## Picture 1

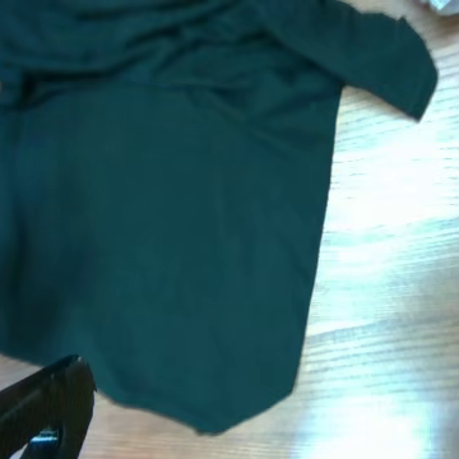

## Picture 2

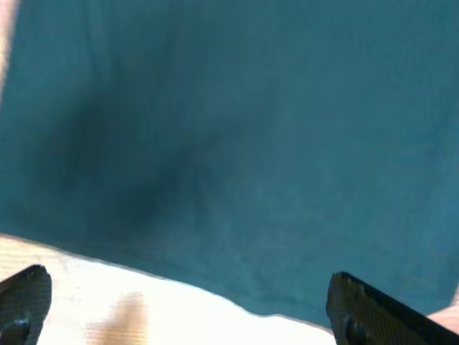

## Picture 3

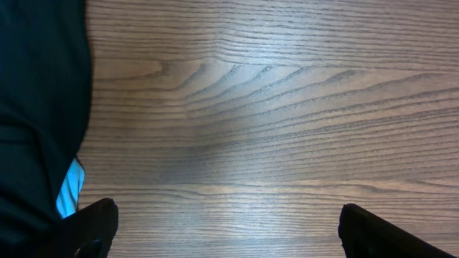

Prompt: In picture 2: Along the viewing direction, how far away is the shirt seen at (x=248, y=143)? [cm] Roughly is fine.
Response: 28cm.

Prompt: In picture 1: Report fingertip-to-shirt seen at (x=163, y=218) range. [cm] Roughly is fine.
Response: 40cm.

